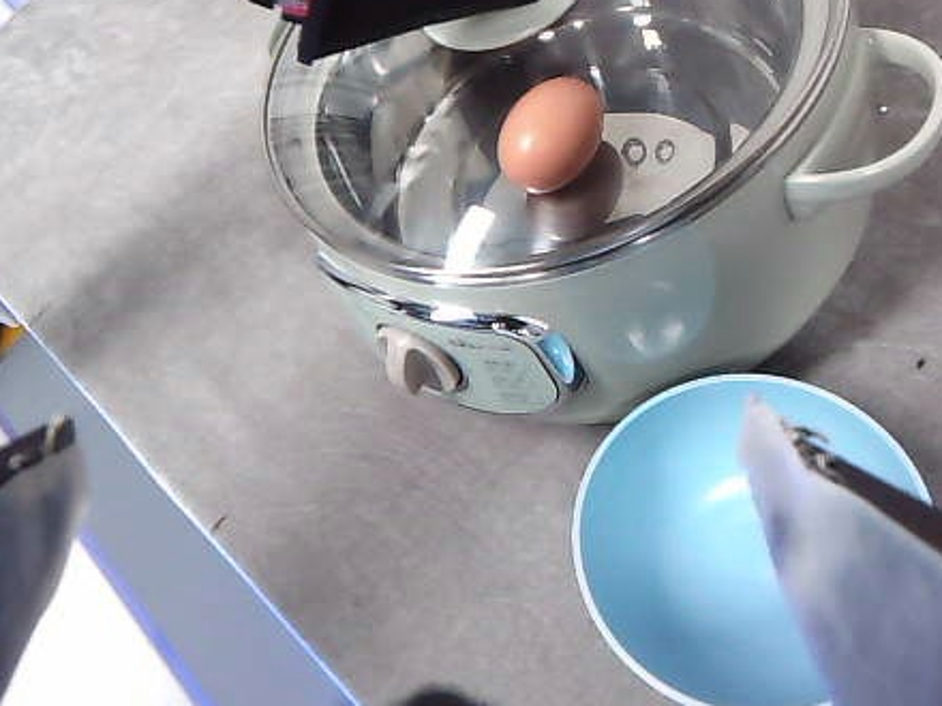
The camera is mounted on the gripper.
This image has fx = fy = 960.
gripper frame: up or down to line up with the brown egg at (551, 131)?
down
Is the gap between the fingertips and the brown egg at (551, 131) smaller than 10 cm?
No.
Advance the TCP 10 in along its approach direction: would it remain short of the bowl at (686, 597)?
No.
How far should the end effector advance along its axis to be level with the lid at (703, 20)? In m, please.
0.340
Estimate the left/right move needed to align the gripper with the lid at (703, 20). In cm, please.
right: 13.0
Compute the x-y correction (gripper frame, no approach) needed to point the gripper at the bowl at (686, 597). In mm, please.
right: 101, then down: 184
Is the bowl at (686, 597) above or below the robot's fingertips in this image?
Below.
